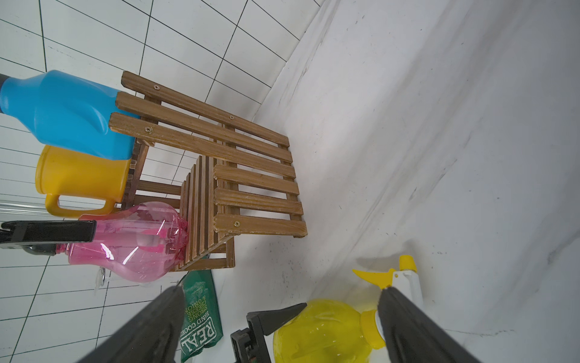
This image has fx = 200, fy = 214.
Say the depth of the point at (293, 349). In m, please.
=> Depth: 0.218 m.
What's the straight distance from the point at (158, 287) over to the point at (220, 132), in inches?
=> Around 29.9 in.
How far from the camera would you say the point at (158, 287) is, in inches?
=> 31.5 in from the camera.
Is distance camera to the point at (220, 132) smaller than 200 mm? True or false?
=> False.
